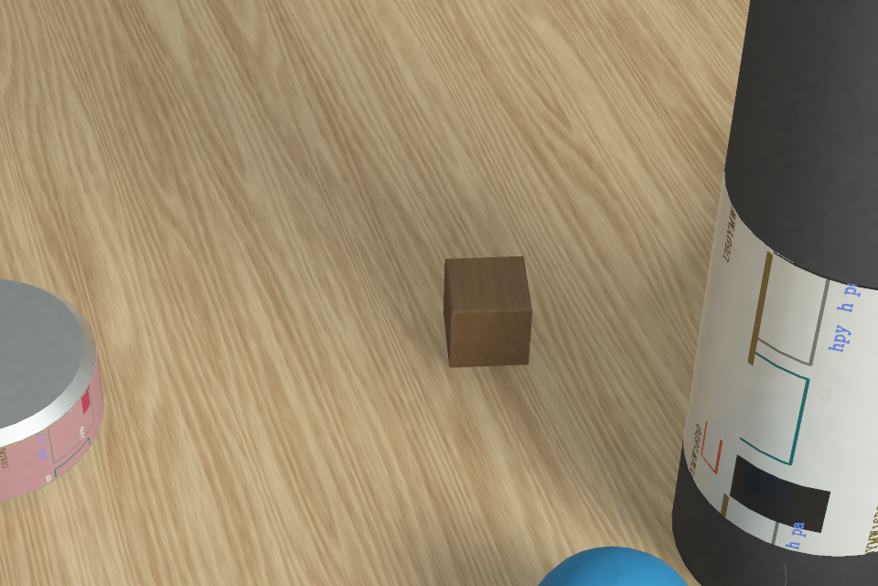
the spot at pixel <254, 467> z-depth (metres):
0.701
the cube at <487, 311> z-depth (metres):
0.719
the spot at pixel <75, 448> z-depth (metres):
0.691
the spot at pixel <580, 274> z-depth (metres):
0.777
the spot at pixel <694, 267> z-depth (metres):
0.781
